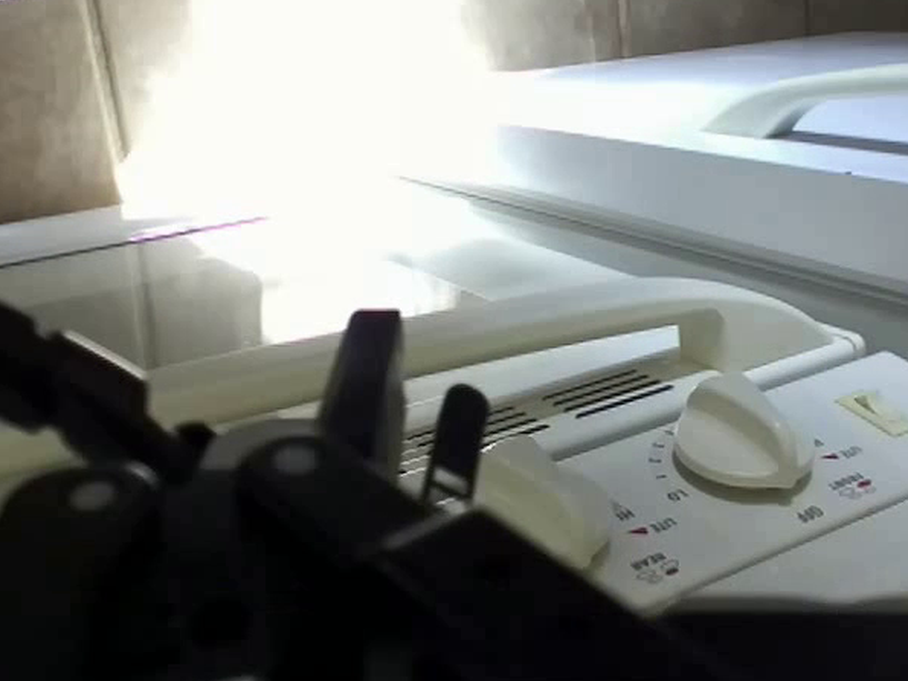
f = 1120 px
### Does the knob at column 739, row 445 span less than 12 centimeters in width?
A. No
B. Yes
B

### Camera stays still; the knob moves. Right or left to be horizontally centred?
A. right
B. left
B

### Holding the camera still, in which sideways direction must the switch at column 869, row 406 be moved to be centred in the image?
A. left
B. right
A

